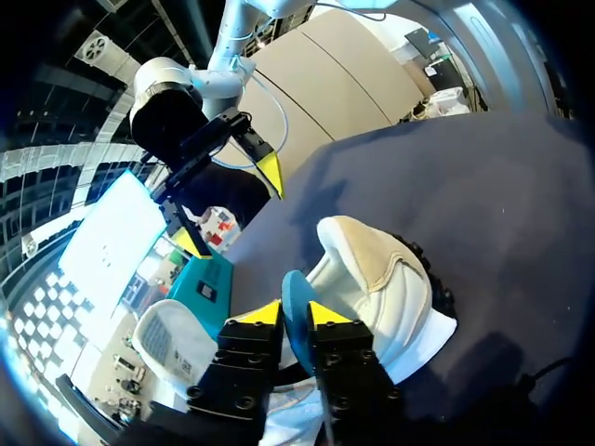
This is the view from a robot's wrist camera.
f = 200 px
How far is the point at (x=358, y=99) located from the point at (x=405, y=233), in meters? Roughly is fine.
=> roughly 2.38 m
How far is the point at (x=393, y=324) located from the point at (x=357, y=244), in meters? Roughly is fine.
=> roughly 0.04 m
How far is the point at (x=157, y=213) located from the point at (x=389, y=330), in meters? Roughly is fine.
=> roughly 1.67 m
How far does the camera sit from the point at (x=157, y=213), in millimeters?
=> 1279 mm.
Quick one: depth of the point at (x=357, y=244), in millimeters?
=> Its depth is about 88 mm.
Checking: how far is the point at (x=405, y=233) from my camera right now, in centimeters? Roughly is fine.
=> 20 cm, roughly.
